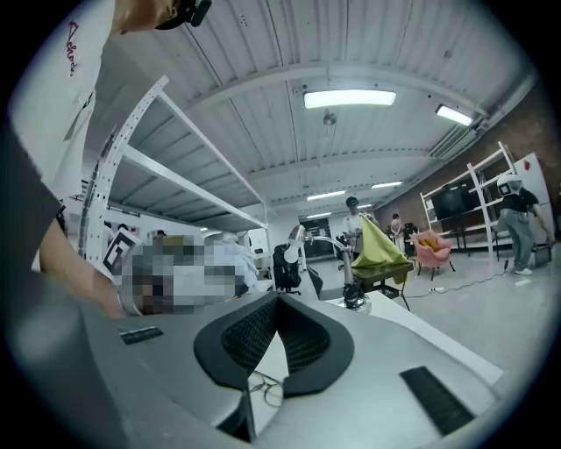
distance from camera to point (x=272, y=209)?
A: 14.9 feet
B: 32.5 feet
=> A
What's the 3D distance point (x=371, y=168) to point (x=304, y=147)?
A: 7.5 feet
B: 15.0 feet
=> A
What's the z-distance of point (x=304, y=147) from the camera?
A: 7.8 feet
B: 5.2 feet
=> A
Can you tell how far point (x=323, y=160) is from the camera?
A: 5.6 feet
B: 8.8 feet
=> B
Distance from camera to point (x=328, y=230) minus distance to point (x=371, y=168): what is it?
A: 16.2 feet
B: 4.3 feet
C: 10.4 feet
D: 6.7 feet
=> B
